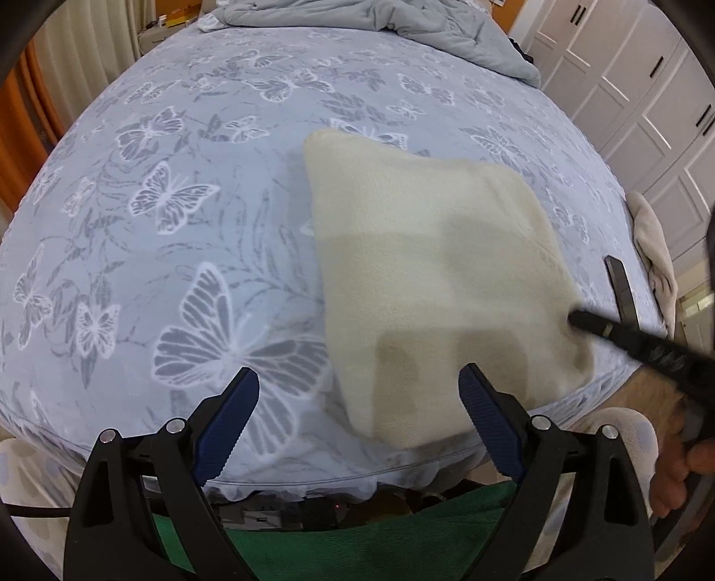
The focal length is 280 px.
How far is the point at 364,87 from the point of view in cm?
41.2

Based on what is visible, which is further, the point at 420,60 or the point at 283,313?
the point at 420,60

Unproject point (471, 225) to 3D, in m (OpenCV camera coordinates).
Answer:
(0.089, -0.051, 0.197)

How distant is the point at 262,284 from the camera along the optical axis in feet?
0.745

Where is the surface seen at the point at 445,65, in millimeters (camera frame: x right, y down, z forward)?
(279, -706, 611)

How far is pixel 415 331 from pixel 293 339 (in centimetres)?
10.3

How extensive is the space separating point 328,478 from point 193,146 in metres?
0.404

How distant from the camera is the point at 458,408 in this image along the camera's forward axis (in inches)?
5.77

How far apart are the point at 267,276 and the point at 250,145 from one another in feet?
0.625

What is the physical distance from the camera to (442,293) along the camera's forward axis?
171 mm

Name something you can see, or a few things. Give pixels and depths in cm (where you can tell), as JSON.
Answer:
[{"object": "green cloth", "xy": [357, 536]}, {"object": "bed sheet", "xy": [187, 214], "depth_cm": 24.0}, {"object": "grey quilt", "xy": [380, 16]}, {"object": "folded cloth", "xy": [428, 267], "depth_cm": 17.7}]

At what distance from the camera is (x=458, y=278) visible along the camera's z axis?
0.179m

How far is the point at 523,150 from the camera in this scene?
437 millimetres

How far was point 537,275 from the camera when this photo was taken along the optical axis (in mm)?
190

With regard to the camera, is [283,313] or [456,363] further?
[283,313]

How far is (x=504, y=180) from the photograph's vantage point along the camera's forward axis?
0.773ft

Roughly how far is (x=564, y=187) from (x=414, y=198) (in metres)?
0.471

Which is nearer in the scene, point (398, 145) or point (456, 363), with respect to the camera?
point (456, 363)
